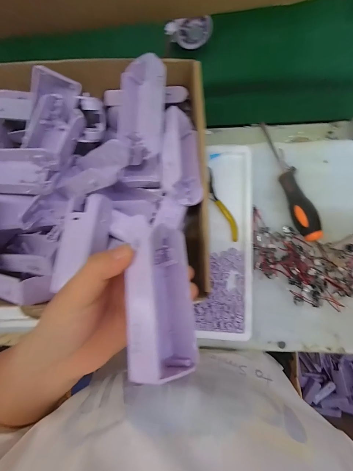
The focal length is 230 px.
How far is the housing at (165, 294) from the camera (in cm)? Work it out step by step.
Endpoints: (158, 224), (162, 383)
Physical span: about 11.4 cm
Apparent span = sqrt((162 - 158)^2 + (383 - 224)^2) = 159 px
Depth = focal length * physical span / apparent span = 230 * 11.4 / 159 = 16.5 cm
